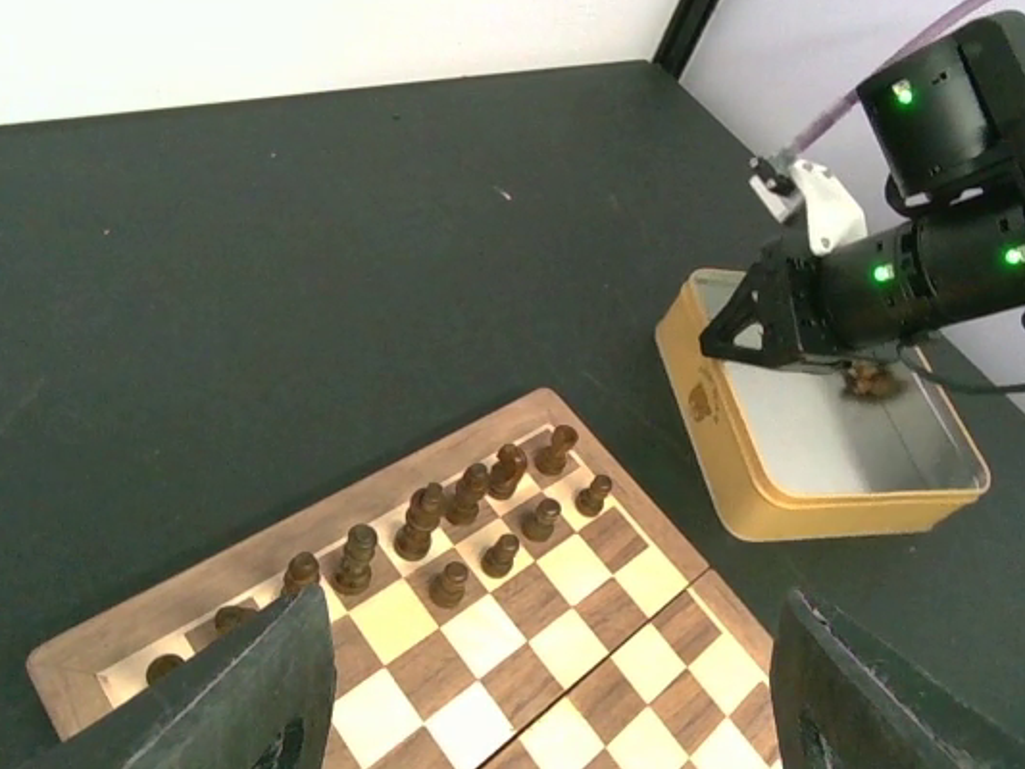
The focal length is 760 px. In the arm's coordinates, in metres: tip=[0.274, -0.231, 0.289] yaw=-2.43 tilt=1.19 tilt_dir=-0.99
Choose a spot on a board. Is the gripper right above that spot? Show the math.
Board: pixel (439, 685)
Going straight down, the gripper lands: below the image
Error right in the image ≈ 0.027 m
Error up in the image ≈ 0.079 m
Image right, in the arm's axes = (cos(yaw), sin(yaw)) = (cos(-2.43), sin(-2.43)) = (-0.757, -0.653)
Image up, in the arm's axes = (-sin(yaw), cos(yaw)) = (0.653, -0.757)
Move = error right × image right + error up × image up = 0.027 × (-0.757, -0.653) + 0.079 × (0.653, -0.757) = (0.031, -0.077) m
Target = tip + move = (0.274, -0.231) + (0.031, -0.077) = (0.305, -0.308) m
Length of the move = √(0.031² + (-0.077)²) = 0.083 m
Lined up (within 0.02 m)? 0.083 ≥ 0.02, so no
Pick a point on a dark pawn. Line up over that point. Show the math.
Dark pawn: pixel (550, 460)
Going straight down, the gripper lands: below the image
Error right in the image ≈ 0.074 m
Error up in the image ≈ 0.203 m
Image right, in the arm's axes = (cos(yaw), sin(yaw)) = (cos(-2.43), sin(-2.43)) = (-0.757, -0.653)
Image up, in the arm's axes = (-sin(yaw), cos(yaw)) = (0.653, -0.757)
Move = error right × image right + error up × image up = 0.074 × (-0.757, -0.653) + 0.203 × (0.653, -0.757) = (0.077, -0.202) m
Target = tip + move = (0.274, -0.231) + (0.077, -0.202) = (0.351, -0.433) m
Length of the move = √(0.077² + (-0.202)²) = 0.216 m
Already lined up (within 0.02 m)? 0.216 ≥ 0.02, so no
